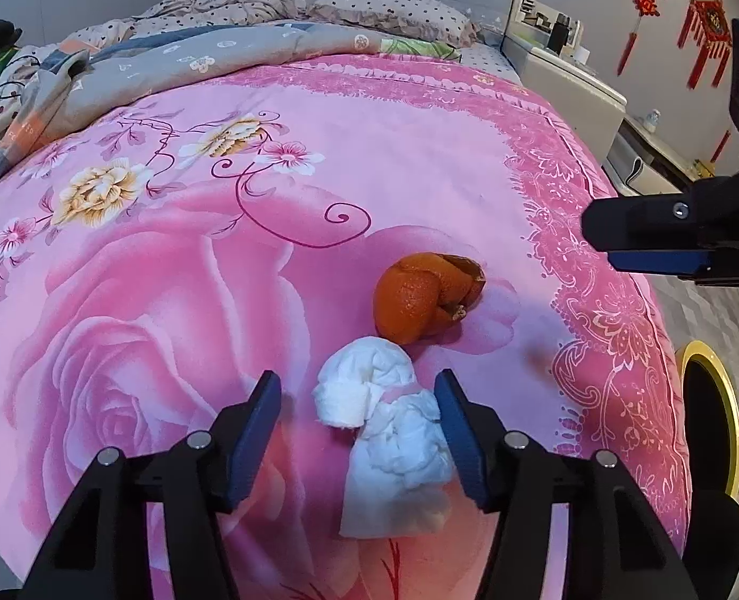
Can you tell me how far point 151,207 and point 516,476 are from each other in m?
0.279

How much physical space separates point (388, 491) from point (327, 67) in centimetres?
64.0

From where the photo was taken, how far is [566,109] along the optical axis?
2.975ft

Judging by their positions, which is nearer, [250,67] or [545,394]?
[545,394]

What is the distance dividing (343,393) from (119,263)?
17.5 cm

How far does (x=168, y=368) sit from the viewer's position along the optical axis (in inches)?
5.25

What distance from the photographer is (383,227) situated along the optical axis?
0.229 meters

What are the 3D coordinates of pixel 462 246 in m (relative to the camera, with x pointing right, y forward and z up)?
(0.066, 0.224, 0.038)

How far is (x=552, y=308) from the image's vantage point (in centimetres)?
19.3

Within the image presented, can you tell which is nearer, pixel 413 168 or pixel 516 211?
pixel 516 211

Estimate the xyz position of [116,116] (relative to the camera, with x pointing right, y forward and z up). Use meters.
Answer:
(-0.369, 0.312, 0.268)

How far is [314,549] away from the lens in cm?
9.5

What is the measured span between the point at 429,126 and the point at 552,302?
0.874 ft

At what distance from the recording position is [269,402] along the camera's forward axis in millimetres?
104

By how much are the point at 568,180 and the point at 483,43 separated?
167.9 cm

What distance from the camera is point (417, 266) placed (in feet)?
0.525

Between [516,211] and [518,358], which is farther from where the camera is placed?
[516,211]

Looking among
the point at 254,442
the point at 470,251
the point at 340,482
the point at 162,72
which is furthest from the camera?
the point at 162,72

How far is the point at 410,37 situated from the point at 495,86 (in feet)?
3.244

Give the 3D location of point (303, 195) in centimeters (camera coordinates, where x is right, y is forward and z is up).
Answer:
(-5.1, 24.2, 8.1)

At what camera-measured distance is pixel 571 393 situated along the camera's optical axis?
15.5 centimetres

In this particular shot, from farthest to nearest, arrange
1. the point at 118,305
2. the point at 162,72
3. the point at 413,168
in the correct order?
the point at 162,72
the point at 413,168
the point at 118,305

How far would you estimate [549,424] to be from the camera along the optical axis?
5.63 inches
